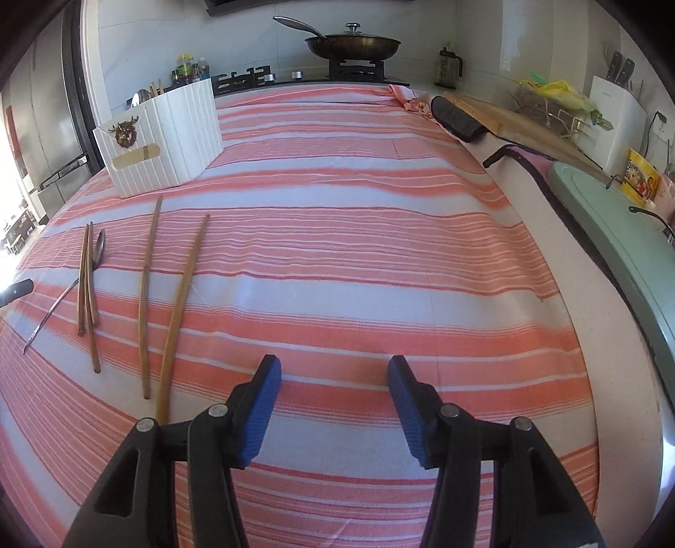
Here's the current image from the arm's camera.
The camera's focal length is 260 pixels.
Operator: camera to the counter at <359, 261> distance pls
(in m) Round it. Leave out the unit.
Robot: 0.17
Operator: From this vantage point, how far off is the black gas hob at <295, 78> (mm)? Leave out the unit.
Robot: 575
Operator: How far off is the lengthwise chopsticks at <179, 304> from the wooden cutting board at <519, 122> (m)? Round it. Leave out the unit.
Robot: 0.46
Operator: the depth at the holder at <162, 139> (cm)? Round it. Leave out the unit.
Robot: 21
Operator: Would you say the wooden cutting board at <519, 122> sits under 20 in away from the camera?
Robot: Yes
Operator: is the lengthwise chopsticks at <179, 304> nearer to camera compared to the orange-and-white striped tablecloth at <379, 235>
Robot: Yes
